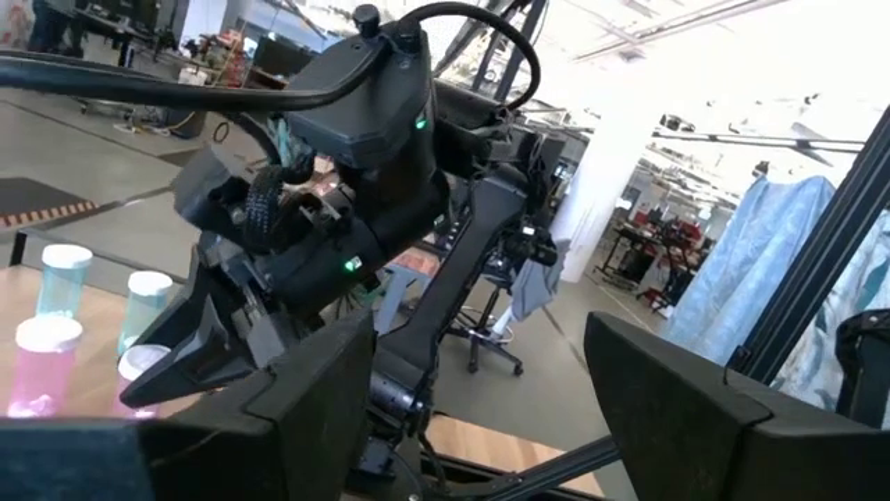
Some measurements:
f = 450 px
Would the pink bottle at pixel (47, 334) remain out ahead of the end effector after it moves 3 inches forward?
yes
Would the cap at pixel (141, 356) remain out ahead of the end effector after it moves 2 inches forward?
yes
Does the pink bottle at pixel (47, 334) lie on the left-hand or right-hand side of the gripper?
left
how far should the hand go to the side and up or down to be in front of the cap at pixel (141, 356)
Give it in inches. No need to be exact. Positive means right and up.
[-7, -3]
